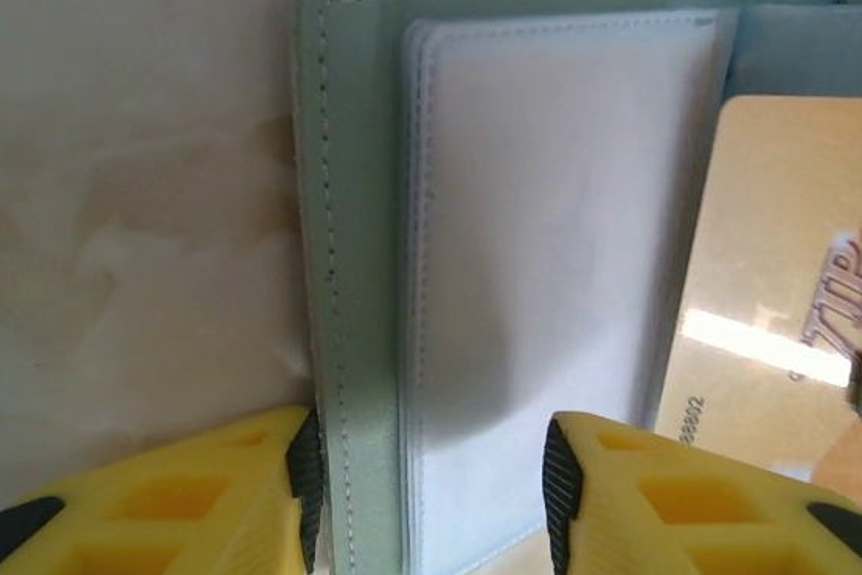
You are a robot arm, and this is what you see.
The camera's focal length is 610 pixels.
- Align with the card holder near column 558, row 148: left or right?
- Hmm, right.
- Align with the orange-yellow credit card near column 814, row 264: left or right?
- Hmm, right.
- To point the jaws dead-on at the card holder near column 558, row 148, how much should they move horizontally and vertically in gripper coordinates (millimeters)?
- Go 18 mm right and 42 mm up.
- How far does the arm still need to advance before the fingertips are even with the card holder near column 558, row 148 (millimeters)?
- That'd be 15 mm.
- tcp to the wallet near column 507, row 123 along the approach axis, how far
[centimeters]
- About 1.0 cm.
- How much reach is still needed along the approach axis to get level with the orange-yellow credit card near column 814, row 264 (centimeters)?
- 2.0 cm.
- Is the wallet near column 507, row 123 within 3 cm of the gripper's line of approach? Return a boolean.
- False
